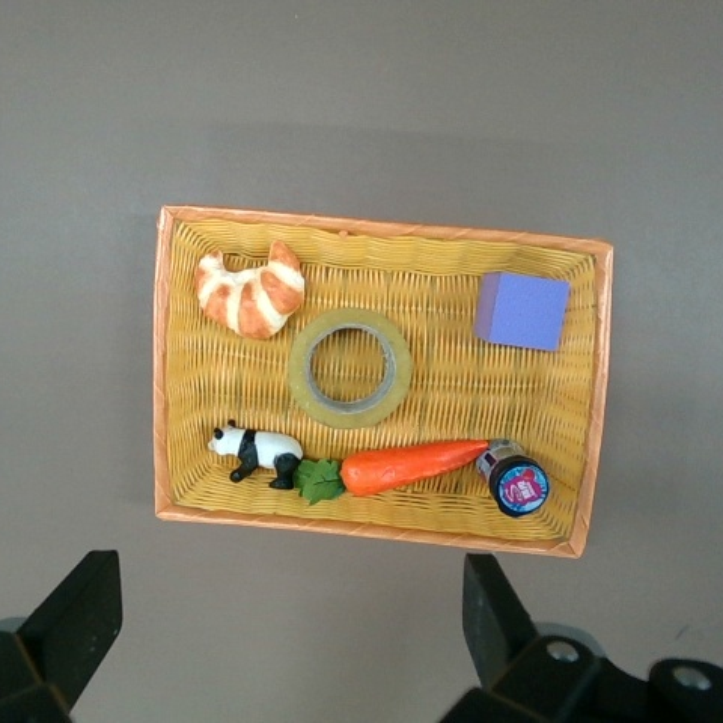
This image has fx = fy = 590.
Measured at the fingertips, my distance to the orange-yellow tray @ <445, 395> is 43.2 cm.
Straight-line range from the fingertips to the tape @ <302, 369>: 37.1 cm.
